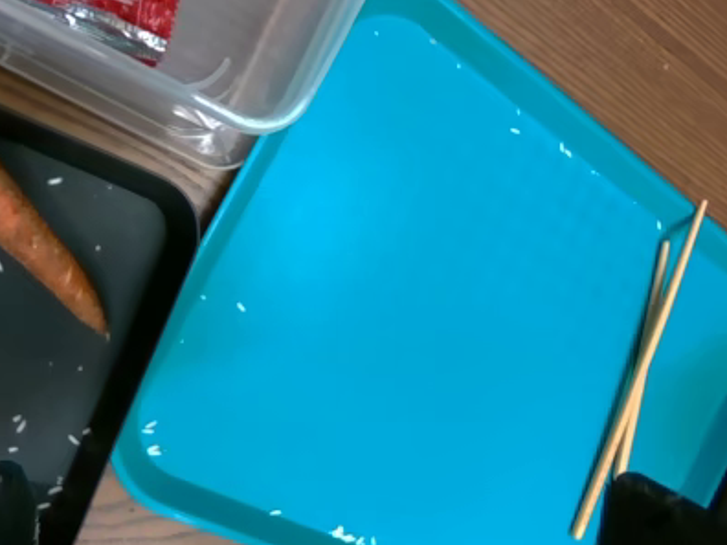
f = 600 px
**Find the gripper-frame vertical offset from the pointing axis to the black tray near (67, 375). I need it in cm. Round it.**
9 down

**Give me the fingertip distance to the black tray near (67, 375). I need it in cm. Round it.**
22

